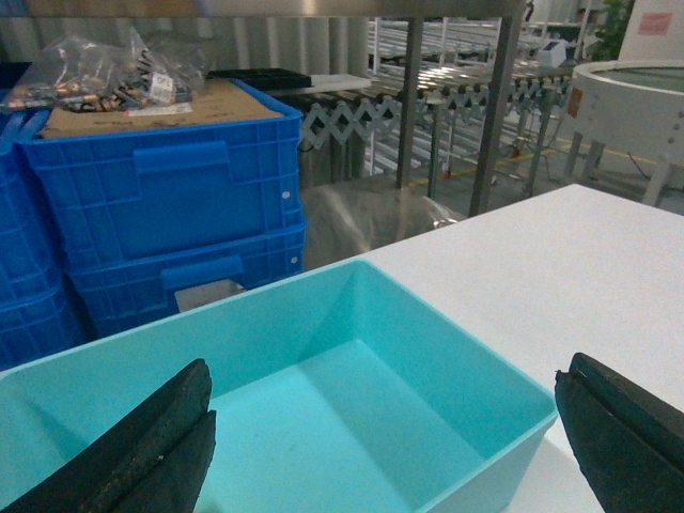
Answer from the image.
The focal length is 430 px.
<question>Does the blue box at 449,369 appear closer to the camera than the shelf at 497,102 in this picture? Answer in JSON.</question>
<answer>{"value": true}</answer>
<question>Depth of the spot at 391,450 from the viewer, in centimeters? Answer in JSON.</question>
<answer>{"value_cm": 35.7}</answer>
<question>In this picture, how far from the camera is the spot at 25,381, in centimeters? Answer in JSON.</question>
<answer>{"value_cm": 30.5}</answer>
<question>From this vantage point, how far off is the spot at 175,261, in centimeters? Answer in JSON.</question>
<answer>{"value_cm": 56.3}</answer>
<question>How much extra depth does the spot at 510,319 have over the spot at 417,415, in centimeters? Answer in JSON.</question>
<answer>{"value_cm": 13.5}</answer>
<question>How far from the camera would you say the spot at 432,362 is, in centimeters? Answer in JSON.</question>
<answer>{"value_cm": 37.7}</answer>
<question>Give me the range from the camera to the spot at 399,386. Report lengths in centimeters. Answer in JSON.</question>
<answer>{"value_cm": 41.9}</answer>
